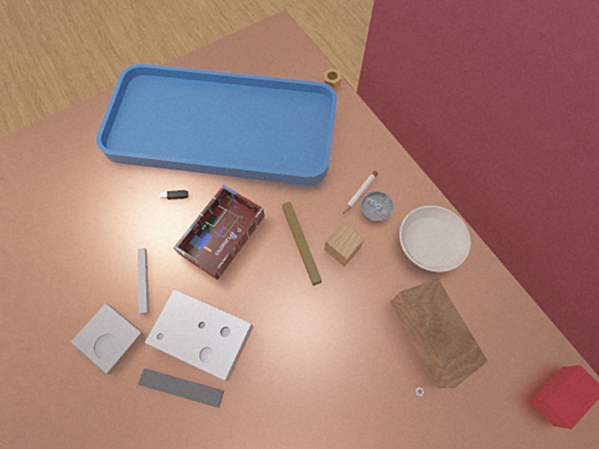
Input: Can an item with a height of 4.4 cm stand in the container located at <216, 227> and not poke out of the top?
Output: no
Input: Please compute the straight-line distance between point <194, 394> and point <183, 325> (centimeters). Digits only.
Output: 9.5
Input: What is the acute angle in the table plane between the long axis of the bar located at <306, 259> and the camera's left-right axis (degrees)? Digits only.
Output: 70
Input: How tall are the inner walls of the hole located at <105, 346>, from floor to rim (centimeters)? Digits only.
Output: 0.3
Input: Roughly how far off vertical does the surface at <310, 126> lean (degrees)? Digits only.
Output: 90
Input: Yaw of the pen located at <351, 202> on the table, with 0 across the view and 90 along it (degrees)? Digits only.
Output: 52
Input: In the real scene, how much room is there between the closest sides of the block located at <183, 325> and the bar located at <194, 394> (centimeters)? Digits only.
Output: 1.4
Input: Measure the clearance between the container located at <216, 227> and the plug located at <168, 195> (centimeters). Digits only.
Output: 4.8
